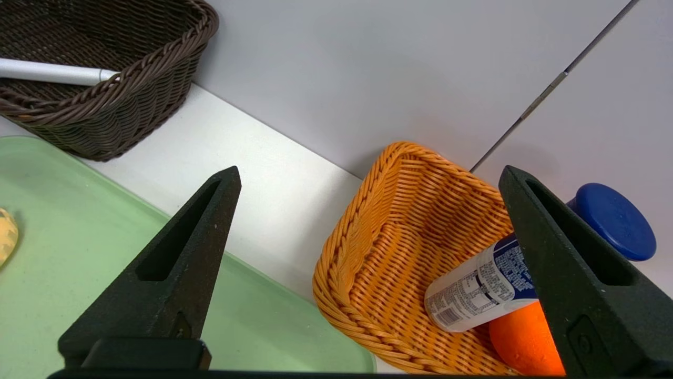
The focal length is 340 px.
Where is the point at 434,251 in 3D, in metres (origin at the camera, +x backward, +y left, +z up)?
(-0.367, -0.103, -0.064)

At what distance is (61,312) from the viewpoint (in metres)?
0.244

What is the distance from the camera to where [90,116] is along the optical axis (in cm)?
23.9

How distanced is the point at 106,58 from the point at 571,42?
1.489 feet

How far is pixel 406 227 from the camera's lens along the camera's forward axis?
37.2 centimetres

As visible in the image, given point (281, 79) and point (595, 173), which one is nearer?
point (595, 173)

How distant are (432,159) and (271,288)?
7.62 inches

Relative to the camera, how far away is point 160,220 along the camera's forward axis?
302 millimetres

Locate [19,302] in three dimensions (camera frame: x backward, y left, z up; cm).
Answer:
(-24.0, 22.7, -7.9)

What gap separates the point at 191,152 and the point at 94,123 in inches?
4.20

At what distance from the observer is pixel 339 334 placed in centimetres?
29.2

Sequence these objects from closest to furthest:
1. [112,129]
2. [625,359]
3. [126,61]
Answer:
[625,359] → [112,129] → [126,61]

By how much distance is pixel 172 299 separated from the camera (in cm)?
6.7

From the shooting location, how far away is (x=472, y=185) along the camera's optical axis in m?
0.332

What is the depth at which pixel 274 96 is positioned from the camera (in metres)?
0.380

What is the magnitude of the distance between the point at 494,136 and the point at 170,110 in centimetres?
32.8

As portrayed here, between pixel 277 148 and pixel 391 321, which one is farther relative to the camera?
pixel 277 148
